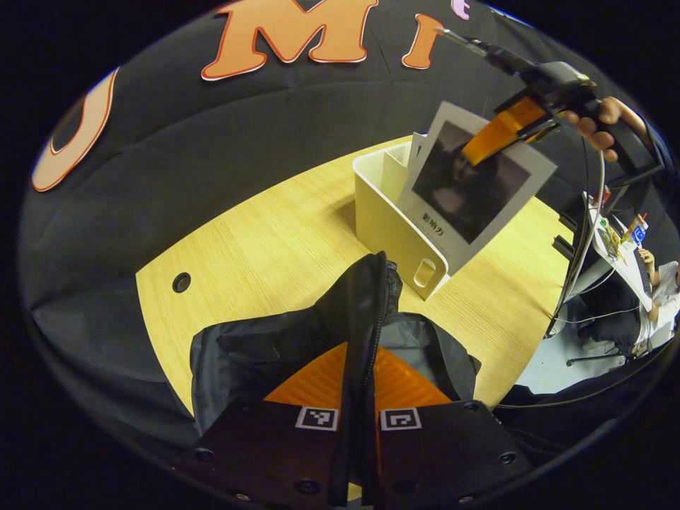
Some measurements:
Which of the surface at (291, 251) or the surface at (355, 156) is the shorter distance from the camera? the surface at (291, 251)
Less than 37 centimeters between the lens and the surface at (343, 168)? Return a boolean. false
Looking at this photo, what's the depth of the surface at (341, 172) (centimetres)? 60 centimeters
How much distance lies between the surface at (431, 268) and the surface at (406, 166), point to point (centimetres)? 24 centimeters
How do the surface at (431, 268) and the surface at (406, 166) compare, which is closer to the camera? the surface at (431, 268)
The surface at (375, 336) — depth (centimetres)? 12 centimeters
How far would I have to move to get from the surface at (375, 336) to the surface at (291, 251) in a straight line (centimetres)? 36 centimeters
